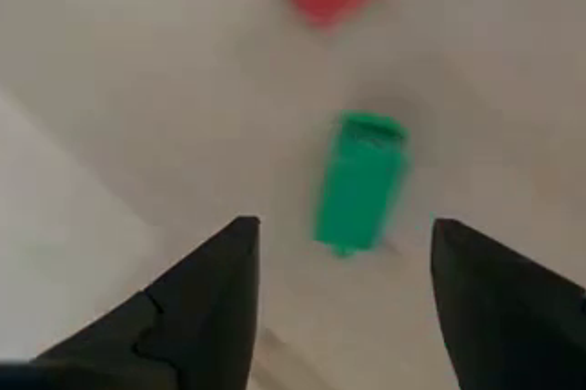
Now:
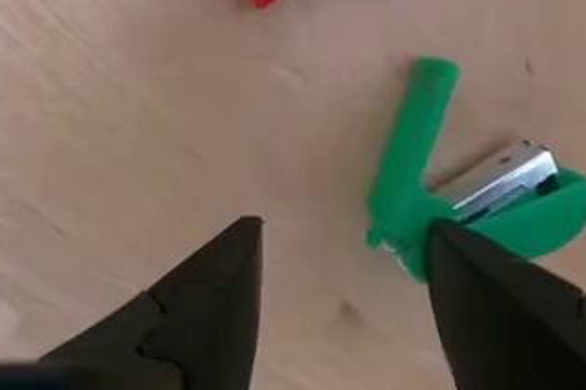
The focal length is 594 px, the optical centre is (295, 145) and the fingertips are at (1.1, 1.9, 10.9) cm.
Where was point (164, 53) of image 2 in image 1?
[251, 54]
